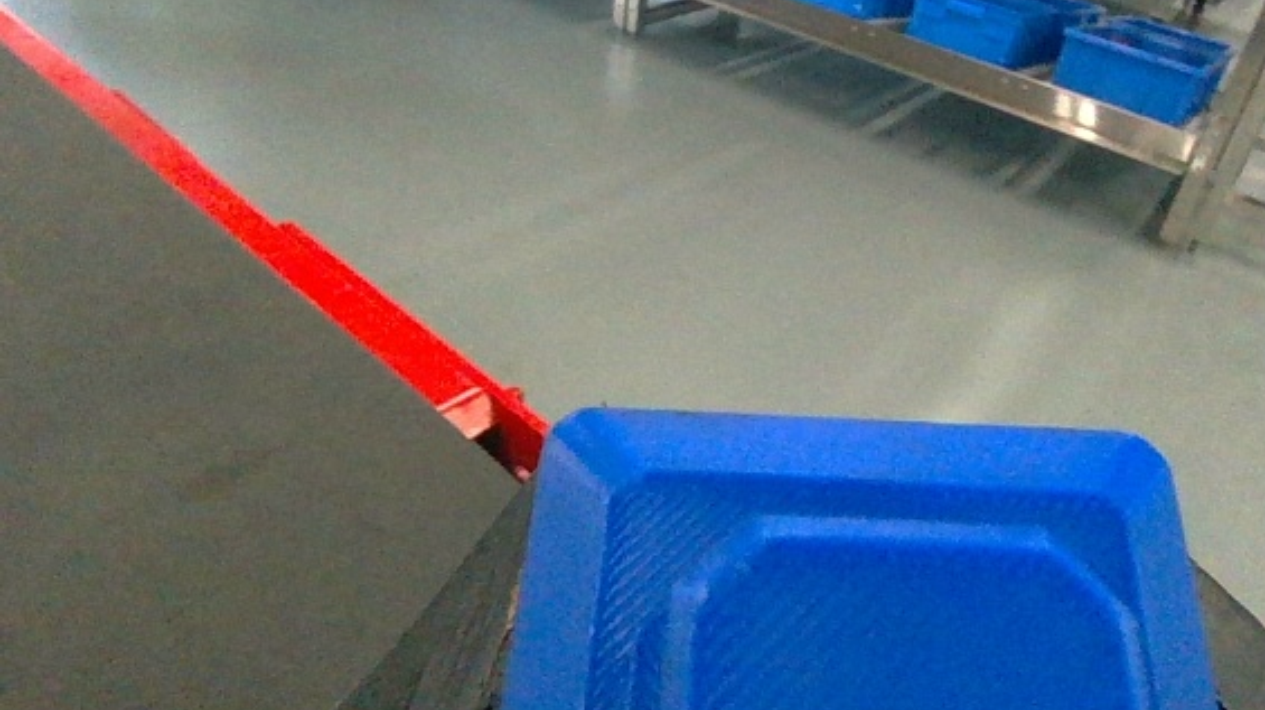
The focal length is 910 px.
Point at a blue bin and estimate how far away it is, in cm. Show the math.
Pixel: (773, 599)
Endpoints: (518, 594), (1194, 594)
Span in the image = 1194 - 518 = 676 px
Actual span ≈ 4.9 cm
Distance from the camera = focal length * actual span / span in the image = 910 * 4.9 / 676 = 6.6 cm
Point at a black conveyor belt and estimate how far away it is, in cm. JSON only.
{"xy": [236, 509], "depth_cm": 42.1}
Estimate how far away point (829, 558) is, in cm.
6.3
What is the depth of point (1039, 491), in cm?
6.6
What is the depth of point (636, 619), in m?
0.061
